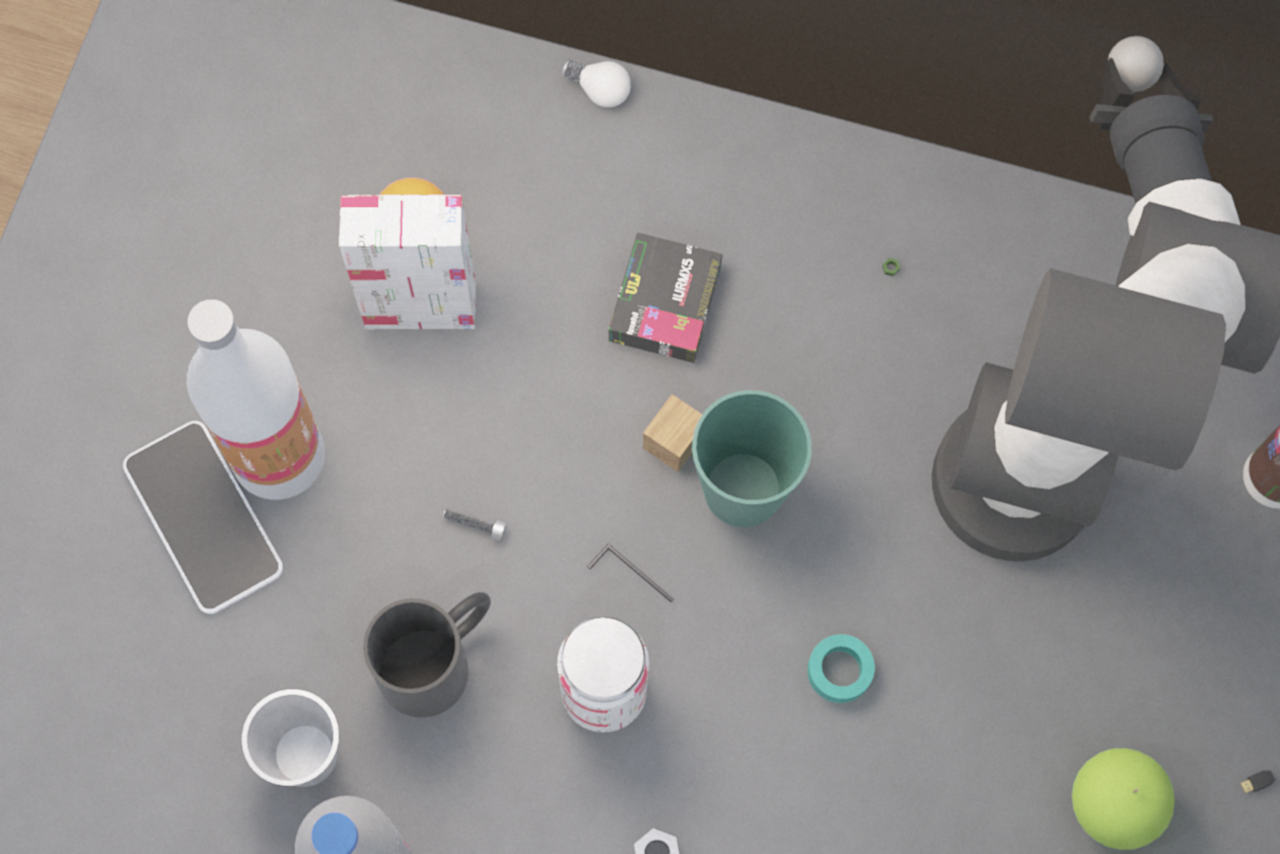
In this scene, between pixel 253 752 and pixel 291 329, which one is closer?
pixel 253 752

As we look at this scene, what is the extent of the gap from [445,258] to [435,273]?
0.031 m

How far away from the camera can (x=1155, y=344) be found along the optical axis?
1.251 m

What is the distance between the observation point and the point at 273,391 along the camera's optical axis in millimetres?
1504

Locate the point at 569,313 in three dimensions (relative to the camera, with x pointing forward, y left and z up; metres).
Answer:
(1.740, 0.059, 0.094)

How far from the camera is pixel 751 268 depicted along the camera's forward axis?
1.755 m

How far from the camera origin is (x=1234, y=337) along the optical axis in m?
1.484

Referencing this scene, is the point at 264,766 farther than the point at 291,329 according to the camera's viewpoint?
No

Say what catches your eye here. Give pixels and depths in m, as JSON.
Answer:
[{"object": "bottle", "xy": [252, 405], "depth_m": 1.497}, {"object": "box", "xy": [409, 261], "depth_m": 1.597}]

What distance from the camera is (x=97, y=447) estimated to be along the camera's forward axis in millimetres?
1699

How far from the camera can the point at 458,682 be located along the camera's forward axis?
1.596m

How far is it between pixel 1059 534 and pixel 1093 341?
1.394 ft

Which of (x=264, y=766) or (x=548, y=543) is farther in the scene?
(x=548, y=543)

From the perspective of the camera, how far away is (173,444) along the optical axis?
1.691 meters

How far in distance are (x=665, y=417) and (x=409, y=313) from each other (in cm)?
22.6

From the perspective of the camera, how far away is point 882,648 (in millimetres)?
1655

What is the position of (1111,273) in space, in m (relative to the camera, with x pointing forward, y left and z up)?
(1.757, -0.395, 0.129)

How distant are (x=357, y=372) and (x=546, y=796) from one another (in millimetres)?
381
